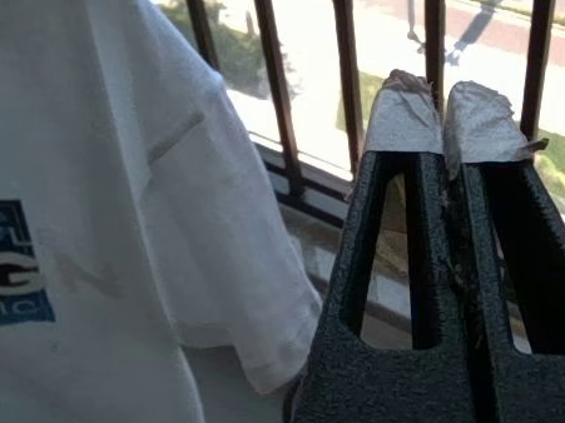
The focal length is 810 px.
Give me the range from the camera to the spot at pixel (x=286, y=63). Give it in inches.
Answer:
48.5 inches
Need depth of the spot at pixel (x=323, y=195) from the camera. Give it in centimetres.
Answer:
138.3 centimetres
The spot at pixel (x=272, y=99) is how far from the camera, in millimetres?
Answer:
1317 millimetres
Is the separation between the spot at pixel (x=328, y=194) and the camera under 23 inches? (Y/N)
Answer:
N
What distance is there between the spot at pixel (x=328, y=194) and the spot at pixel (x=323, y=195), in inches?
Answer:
0.5 inches
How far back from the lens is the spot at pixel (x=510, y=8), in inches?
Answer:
34.8 inches
